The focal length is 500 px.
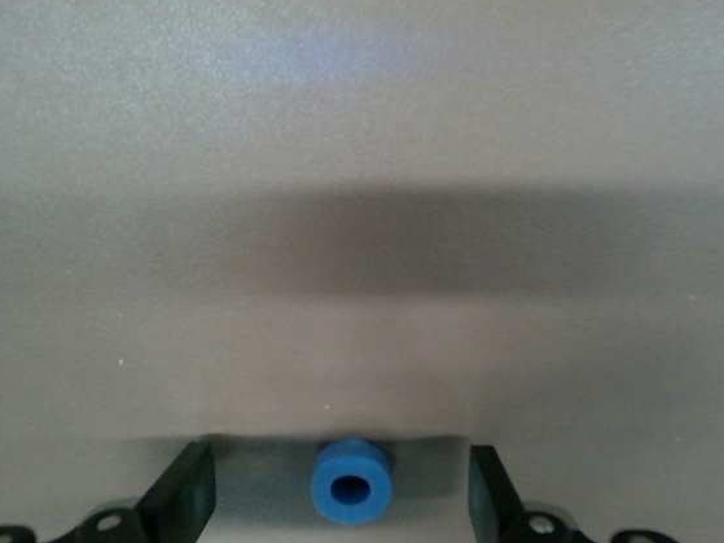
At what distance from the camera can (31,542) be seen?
0.104m

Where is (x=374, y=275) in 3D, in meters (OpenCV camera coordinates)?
(0.004, 0.001, 0.140)

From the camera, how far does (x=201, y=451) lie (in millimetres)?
144

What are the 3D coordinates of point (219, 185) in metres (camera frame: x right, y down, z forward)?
(-0.038, -0.023, 0.135)

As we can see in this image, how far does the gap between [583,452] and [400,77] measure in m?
0.124

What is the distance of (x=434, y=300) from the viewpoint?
14.2 centimetres

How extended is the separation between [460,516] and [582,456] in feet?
0.142

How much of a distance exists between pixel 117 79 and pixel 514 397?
0.458 ft

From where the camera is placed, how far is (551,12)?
0.123m

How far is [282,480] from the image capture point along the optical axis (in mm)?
157

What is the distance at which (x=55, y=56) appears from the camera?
0.127 m

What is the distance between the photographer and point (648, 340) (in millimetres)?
144

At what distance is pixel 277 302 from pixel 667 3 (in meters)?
0.127

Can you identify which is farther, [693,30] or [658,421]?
[658,421]

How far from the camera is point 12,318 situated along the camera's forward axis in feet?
0.475

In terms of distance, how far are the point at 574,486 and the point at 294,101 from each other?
0.143 meters

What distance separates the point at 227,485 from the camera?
15.8 cm

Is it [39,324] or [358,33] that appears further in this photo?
[39,324]

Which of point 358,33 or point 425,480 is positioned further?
point 425,480

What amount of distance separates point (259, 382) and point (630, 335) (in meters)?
0.110

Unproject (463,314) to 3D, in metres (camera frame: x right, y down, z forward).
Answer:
(0.029, 0.012, 0.143)
